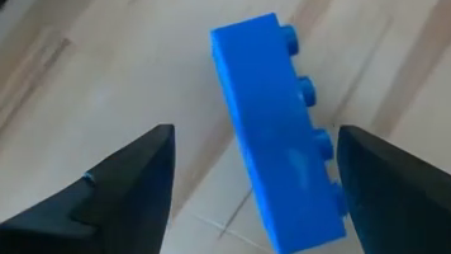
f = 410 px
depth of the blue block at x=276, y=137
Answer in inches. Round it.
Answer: 4in
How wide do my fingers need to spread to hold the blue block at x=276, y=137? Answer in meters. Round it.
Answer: 0.02m
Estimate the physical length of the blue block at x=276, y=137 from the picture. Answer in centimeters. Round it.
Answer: 6cm
